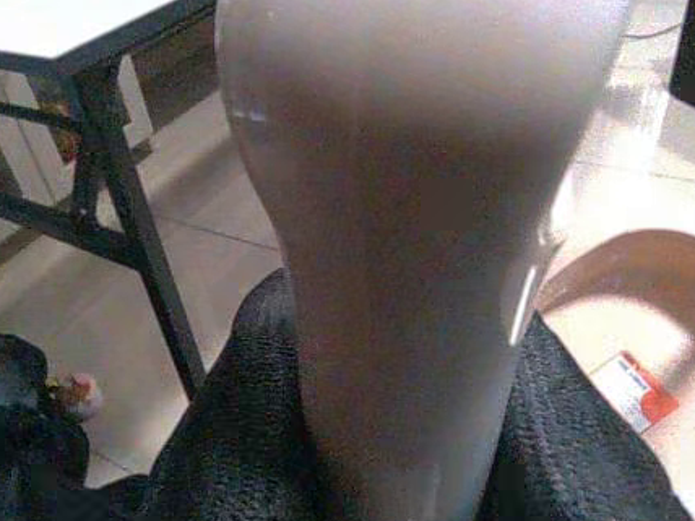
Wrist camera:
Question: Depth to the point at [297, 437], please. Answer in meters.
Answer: 0.062 m from the camera.

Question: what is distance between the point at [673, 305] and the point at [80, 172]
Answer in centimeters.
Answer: approx 55.2 cm

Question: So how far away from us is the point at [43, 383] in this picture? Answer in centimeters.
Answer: The depth is 97.4 cm.

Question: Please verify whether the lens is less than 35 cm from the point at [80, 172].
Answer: no

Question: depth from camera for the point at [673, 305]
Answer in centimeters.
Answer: Depth: 59.9 cm.

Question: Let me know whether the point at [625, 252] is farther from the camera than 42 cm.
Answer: yes

